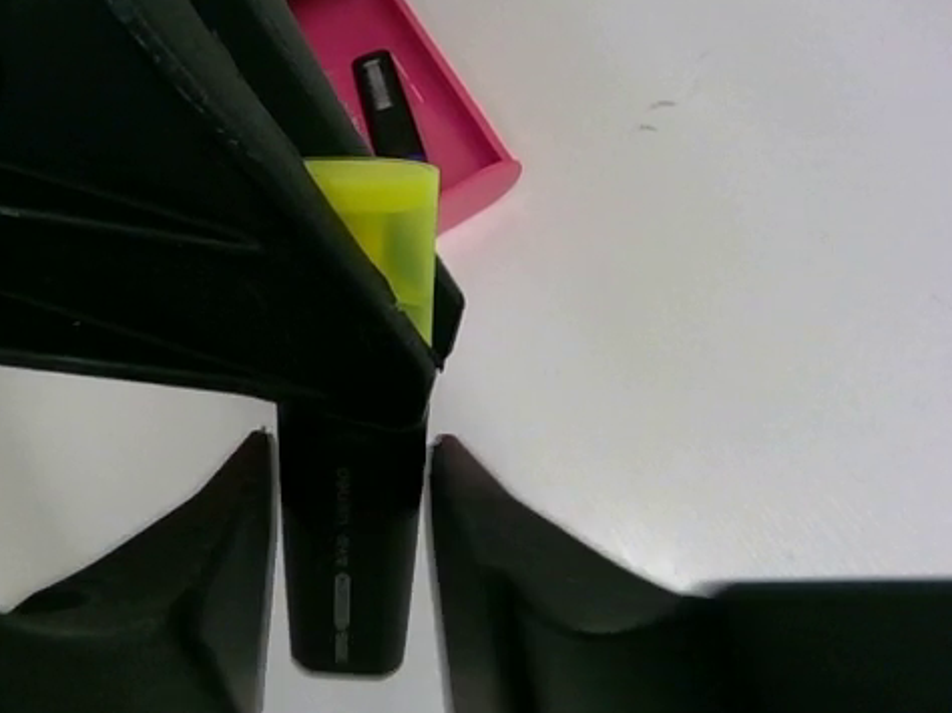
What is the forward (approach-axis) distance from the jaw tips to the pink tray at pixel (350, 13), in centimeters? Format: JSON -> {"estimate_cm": 37.7}
